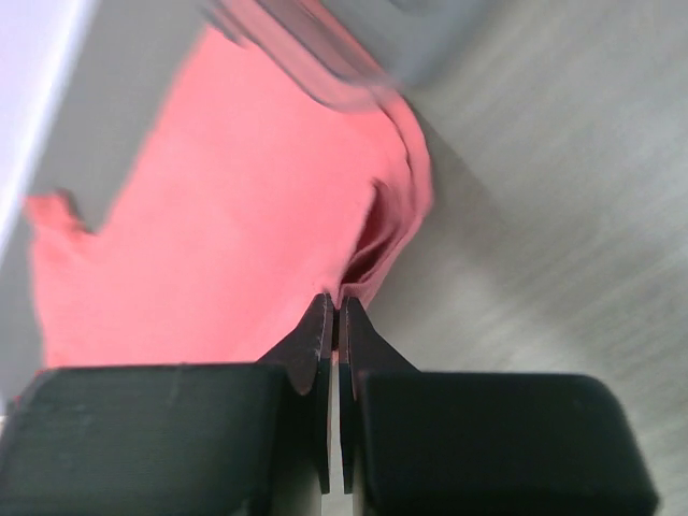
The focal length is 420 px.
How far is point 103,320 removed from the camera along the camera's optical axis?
525mm

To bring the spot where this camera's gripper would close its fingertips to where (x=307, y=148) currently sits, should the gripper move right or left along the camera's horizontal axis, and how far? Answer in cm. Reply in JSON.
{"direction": "left", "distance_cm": 2.6}

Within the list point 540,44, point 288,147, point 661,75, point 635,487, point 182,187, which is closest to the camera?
point 635,487

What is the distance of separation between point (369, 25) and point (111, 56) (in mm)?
341

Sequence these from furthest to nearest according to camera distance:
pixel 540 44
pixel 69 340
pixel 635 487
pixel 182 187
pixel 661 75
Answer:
pixel 69 340 > pixel 182 187 > pixel 540 44 > pixel 661 75 > pixel 635 487

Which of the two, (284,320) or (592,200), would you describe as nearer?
(592,200)

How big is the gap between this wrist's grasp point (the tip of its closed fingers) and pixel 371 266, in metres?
0.15

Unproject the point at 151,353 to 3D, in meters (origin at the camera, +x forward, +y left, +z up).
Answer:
(0.474, 0.220, -0.108)

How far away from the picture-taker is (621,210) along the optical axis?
22.3 cm

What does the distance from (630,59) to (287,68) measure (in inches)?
8.74

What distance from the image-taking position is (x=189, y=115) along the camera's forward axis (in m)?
0.40

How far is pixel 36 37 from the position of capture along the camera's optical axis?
18.68 inches

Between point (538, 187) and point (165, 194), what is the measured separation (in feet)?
1.15

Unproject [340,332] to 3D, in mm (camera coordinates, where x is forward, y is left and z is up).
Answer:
(111, 1, -20)

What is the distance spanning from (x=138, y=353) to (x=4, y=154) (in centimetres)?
34.1

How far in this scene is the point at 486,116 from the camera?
257 millimetres

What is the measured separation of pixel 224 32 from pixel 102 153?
0.793ft

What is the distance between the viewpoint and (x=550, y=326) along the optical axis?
0.25m

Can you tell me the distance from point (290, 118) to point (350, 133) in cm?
5.7

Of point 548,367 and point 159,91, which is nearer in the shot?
point 548,367

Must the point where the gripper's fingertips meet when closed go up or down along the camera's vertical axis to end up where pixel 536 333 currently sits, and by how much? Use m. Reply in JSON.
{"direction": "down", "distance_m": 0.028}

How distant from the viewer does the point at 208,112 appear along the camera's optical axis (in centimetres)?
38.1

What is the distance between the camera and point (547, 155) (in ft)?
0.79

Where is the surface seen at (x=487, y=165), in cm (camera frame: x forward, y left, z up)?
(25.9, -8.8, 5.7)

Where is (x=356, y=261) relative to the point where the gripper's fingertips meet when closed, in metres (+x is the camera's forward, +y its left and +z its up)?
(0.148, -0.010, 0.015)

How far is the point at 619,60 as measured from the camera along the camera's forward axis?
0.22m

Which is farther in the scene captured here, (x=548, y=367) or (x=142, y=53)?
(x=142, y=53)
